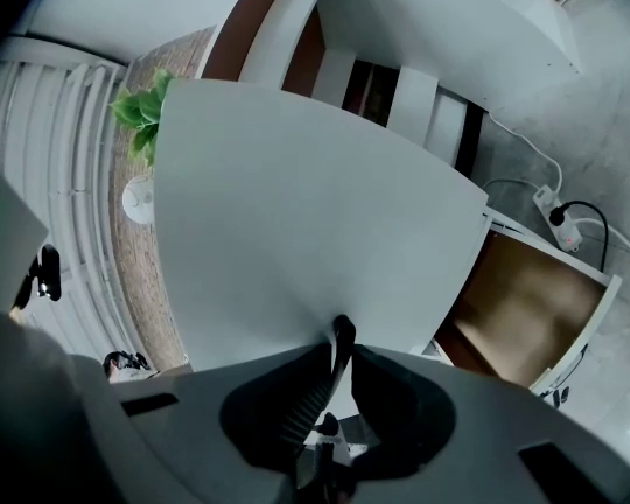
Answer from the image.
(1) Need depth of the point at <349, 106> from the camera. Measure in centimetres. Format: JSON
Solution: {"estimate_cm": 61.3}
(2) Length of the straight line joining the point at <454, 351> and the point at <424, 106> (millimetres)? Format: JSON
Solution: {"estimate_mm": 795}
